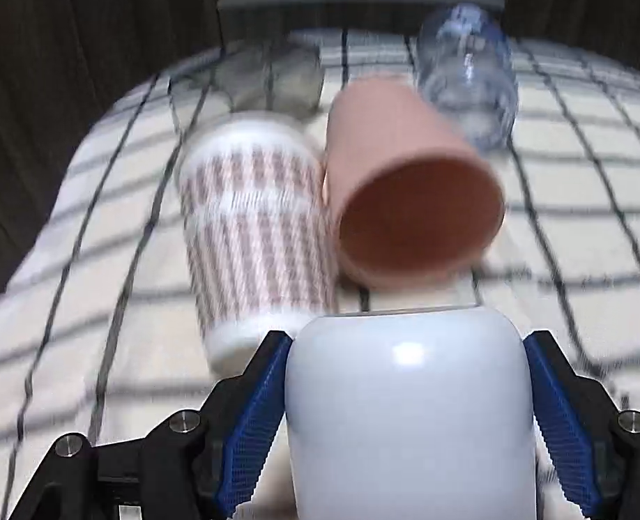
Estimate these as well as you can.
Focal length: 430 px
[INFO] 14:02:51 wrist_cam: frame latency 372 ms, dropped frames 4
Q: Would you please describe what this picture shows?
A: A gripper with blue pads holds a glossy white object in front of a checked cup, a pink cup, a clear bottle-like item and a smoky see-through container on a checked cloth.
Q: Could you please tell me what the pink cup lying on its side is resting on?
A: It is resting on a white cloth with a dark checked pattern.
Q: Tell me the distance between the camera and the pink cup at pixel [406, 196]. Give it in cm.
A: 19 centimetres.
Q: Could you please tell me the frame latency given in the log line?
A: 372 ms
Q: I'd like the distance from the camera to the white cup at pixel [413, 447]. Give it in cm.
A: 8 centimetres.
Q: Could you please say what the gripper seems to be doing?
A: It seems to be holding a glossy white object between its two jaws above a cloth-covered surface.
